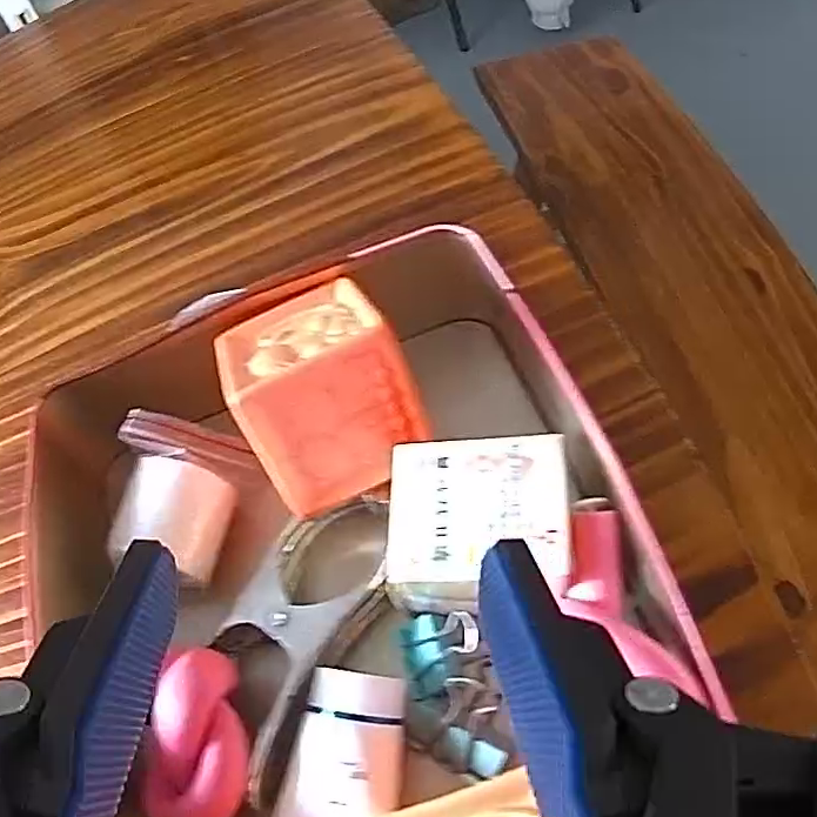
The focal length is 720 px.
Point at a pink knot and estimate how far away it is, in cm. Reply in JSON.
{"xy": [199, 737], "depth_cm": 18.8}
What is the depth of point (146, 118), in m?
0.470
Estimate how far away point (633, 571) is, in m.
0.193
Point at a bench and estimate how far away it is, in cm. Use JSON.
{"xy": [741, 333], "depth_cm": 57.6}
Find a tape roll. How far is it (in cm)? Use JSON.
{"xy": [174, 514], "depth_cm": 23.7}
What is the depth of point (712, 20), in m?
1.527
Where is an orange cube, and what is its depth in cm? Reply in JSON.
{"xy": [323, 390], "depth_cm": 22.0}
